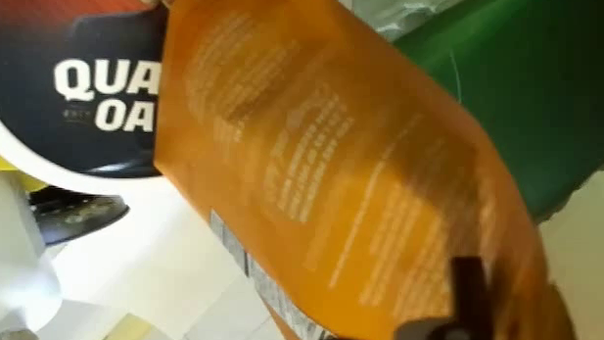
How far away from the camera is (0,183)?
0.53 meters

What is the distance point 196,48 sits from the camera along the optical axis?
0.760ft

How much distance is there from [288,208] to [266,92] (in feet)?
0.12

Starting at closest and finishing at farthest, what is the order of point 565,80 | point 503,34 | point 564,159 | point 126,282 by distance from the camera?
point 503,34 < point 565,80 < point 564,159 < point 126,282

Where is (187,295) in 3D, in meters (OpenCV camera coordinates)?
(-0.120, 0.134, 0.786)

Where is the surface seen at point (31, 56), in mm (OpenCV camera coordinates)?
(-81, -34, 242)

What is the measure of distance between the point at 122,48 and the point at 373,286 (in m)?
0.13

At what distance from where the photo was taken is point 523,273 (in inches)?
6.43

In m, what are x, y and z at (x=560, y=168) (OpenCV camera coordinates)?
(0.165, -0.002, 0.444)

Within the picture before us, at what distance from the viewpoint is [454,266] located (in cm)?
15.5

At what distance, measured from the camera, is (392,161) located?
17.9 cm

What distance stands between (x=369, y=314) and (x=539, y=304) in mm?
42

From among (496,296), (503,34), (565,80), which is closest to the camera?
(496,296)

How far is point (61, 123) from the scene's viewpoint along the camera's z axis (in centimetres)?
26.1

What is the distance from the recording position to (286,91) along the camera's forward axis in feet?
0.68

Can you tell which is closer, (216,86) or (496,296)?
(496,296)

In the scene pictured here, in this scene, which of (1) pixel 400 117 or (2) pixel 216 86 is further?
(2) pixel 216 86

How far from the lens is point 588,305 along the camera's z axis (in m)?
0.22

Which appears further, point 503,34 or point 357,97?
point 503,34

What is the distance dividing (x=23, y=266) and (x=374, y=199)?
370 millimetres

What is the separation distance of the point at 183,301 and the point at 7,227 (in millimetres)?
305

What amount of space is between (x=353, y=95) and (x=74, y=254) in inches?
20.70

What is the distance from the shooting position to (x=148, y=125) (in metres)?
0.28
